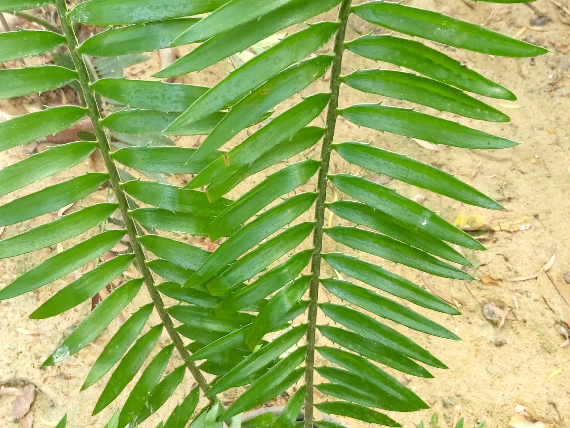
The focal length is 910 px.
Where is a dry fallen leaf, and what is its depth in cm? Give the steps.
Position in the image: (493, 226)
Edges: (454, 223), (529, 226)
Span in pixels = sqrt((529 - 454)^2 + (226 - 223)^2) = 75 px
Physical span: about 11.6 cm
Depth = focal length * physical span / span in pixels = 910 * 11.6 / 75 = 140.7 cm
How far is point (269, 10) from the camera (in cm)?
66.6
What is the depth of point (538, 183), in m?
1.435
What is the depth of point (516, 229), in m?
1.399
